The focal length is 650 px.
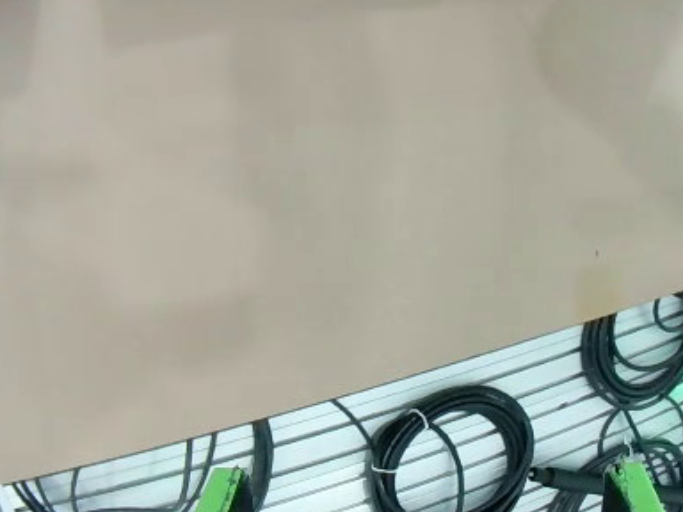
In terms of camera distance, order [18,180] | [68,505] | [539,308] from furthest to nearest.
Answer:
1. [68,505]
2. [539,308]
3. [18,180]

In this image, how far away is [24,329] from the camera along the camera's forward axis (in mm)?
366

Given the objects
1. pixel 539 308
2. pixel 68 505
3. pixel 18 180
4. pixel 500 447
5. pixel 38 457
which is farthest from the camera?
pixel 500 447

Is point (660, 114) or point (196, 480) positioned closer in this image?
point (660, 114)

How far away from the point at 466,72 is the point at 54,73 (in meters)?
0.263

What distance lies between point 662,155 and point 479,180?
168 millimetres

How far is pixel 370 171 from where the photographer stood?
0.407 metres

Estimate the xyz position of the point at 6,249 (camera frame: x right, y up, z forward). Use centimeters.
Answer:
(-20.5, 0.7, 35.7)

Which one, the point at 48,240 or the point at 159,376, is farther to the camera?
the point at 159,376

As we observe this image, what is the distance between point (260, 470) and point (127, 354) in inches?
9.00

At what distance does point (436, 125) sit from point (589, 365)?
368 millimetres

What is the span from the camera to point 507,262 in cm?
44.3

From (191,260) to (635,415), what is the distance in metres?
0.555

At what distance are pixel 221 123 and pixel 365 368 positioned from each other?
7.29 inches

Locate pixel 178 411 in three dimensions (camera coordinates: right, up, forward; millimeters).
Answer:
(-106, -98, 398)

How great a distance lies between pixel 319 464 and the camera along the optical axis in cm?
58.3

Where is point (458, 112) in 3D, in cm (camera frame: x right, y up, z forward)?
(7.6, 9.6, 41.6)

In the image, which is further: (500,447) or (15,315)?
(500,447)

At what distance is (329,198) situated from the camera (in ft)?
1.324

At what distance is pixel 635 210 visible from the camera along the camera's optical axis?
1.526 feet

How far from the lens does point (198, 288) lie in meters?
0.391

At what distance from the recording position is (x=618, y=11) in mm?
436

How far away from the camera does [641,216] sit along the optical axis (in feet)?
1.532
